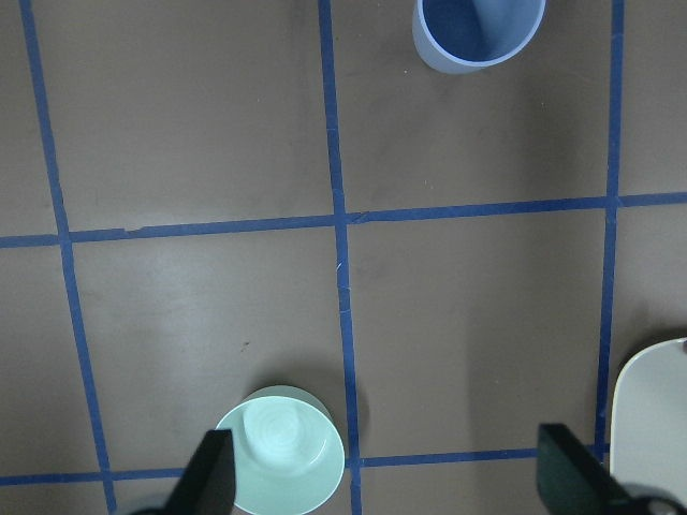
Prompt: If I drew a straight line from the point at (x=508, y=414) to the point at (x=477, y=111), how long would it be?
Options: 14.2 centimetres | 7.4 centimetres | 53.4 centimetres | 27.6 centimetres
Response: 27.6 centimetres

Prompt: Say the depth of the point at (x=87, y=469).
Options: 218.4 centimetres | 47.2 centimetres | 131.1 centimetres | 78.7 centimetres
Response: 47.2 centimetres

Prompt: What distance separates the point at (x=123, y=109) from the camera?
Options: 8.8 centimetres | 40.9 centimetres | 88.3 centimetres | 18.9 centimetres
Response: 40.9 centimetres

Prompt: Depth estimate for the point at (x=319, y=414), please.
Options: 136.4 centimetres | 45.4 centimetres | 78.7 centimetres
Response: 45.4 centimetres

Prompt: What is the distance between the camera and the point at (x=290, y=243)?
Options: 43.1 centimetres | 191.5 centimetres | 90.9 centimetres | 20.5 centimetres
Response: 43.1 centimetres

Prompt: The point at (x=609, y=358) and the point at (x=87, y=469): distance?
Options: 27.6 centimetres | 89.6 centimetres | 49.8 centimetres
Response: 49.8 centimetres

